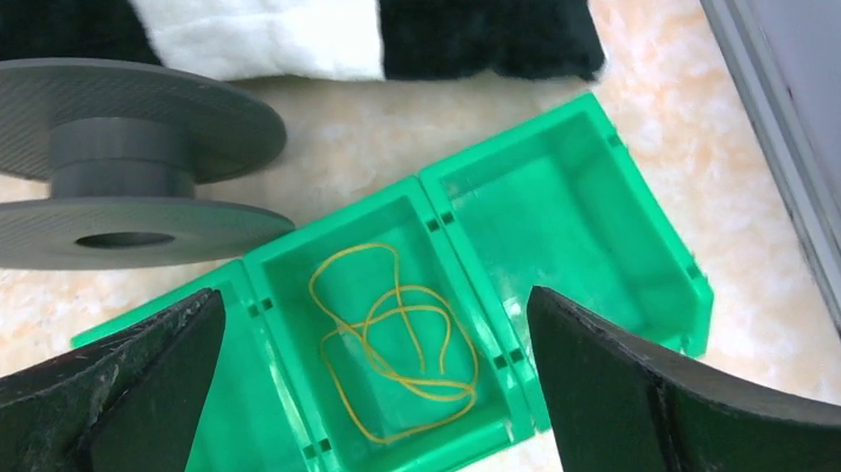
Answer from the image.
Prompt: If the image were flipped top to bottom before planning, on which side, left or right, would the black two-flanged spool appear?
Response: left

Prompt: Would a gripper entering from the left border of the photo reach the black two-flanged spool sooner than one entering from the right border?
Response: yes

